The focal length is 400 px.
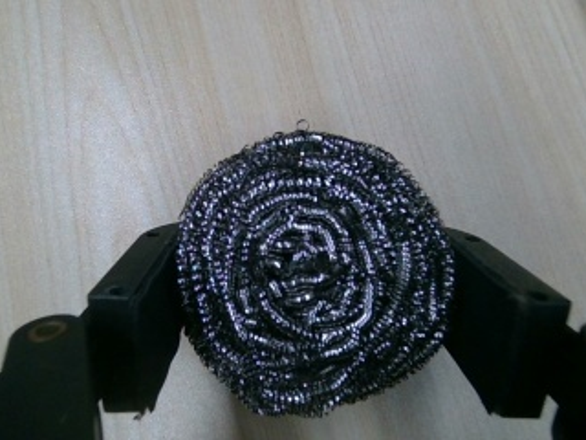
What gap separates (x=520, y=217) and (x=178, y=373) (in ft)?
0.348

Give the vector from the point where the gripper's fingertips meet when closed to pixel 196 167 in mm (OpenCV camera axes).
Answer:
(-30, -24, 3)

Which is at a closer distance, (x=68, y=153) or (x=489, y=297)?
(x=489, y=297)

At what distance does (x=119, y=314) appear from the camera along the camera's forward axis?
0.065 m

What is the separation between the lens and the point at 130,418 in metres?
0.096

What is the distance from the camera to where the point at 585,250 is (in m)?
0.117

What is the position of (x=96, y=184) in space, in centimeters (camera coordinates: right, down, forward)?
(-5.8, -1.1, 11.4)

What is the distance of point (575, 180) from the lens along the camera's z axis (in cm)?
11.9

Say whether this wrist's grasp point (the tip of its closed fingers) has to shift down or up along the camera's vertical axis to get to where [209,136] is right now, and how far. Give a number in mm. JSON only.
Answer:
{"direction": "up", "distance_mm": 33}

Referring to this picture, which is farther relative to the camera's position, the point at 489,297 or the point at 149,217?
the point at 149,217

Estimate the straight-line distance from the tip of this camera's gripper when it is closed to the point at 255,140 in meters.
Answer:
0.035

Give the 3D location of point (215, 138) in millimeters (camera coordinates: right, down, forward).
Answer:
(-23, -24, 117)

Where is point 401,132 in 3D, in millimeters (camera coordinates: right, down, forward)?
(32, -26, 119)

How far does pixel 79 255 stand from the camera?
0.363ft

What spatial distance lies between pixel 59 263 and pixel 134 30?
7.5cm

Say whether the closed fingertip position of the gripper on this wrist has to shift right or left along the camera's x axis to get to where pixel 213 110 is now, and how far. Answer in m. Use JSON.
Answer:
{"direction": "left", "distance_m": 0.025}

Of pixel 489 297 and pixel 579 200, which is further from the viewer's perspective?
pixel 579 200

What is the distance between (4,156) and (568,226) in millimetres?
166

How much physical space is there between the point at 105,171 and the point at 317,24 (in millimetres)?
79

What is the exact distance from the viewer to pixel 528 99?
12.2 centimetres

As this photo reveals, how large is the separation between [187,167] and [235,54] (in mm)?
38

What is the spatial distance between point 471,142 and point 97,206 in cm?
11.1

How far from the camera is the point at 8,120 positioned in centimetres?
11.5

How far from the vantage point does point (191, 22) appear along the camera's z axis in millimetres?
122

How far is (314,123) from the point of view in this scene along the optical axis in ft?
0.390
